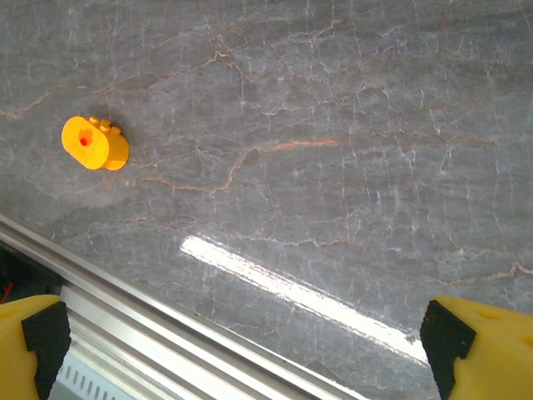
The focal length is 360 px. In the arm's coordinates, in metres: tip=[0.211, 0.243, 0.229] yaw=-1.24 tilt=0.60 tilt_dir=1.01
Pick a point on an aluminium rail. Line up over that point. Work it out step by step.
Aluminium rail: at (129, 317)
Going straight down, the gripper lands at: (348, 220)
Gap right in the image ≈ -0.223 m
Gap up in the image ≈ -0.113 m
Image right, in the arm's axes = (cos(yaw), sin(yaw)) = (cos(-1.24), sin(-1.24)) = (0.325, -0.946)
Image up, in the arm's axes = (-sin(yaw), cos(yaw)) = (0.946, 0.325)
Move = gap right × image right + gap up × image up = -0.223 × (0.325, -0.946) + (-0.113) × (0.946, 0.325) = (-0.179, 0.174) m
New position = tip + move = (0.211, 0.243) + (-0.179, 0.174) = (0.032, 0.417) m
Length of the move = √((-0.179)² + 0.174²) = 0.250 m
Lined up before moving (within 0.02 m)? 0.250 ≥ 0.02, so no
